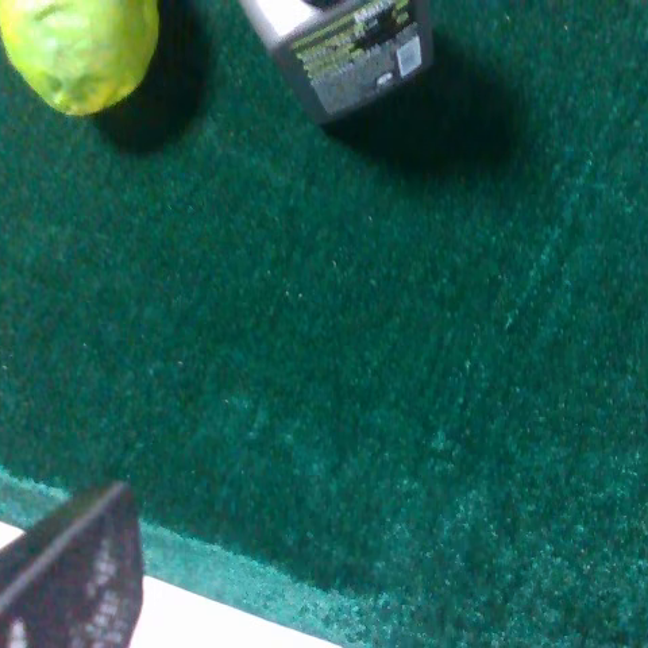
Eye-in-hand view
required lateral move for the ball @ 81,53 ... Left
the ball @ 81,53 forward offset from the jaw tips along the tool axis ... 24.8 cm
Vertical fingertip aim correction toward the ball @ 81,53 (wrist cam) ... Up
